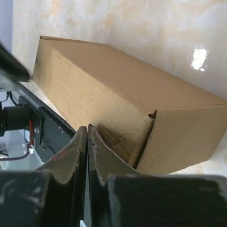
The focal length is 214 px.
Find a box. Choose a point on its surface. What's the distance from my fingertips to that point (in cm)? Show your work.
Where the fingertips would meet: pixel (88, 129), depth ~ 14.9 cm
Box: pixel (126, 90), depth ~ 13.3 cm
Forward = object depth - fingertip depth = 13.3 - 14.9 = -1.6 cm
Right of the fingertips ~ 2.4 cm
Down from the fingertips ~ -2.6 cm
Straight-line distance = sqrt(forward**2 + right**2 + down**2) = sqrt((-1.6)**2 + 2.4**2 + (-2.6)**2) = 3.9 cm
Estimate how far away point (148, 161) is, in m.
0.123
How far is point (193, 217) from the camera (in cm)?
3.0
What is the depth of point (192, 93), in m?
0.155
